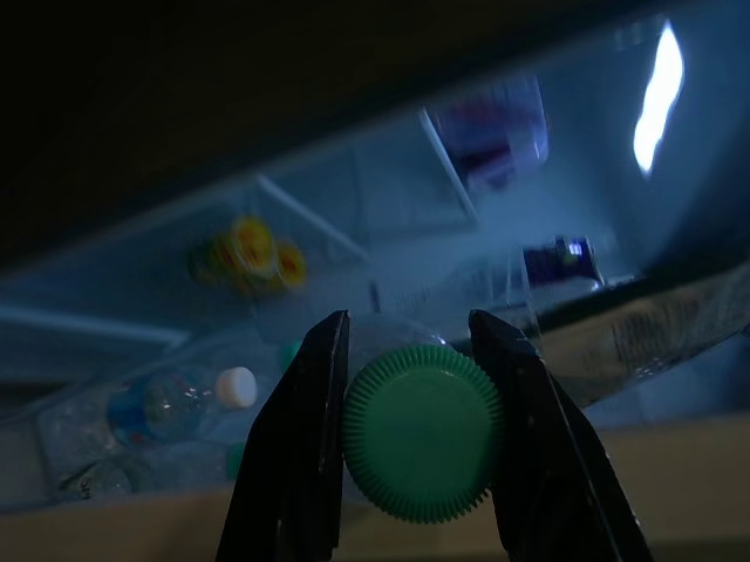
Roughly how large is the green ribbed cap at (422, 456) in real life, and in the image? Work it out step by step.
Actual size ≈ 2.8 cm
Edges: (422, 345), (422, 522)
Apparent size = 522 - 345 = 177 px
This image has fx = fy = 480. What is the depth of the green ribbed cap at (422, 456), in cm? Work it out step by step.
Distance from the camera = focal length × actual size / apparent size = 480 × 2.8 / 177 = 7.6 cm
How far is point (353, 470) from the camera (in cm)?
8.0
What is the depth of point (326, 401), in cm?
7.6
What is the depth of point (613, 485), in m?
0.064
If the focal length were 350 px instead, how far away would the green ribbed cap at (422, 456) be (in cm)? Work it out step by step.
Distance from the camera = focal length × actual size / apparent size = 350 × 2.8 / 177 = 5.5 cm
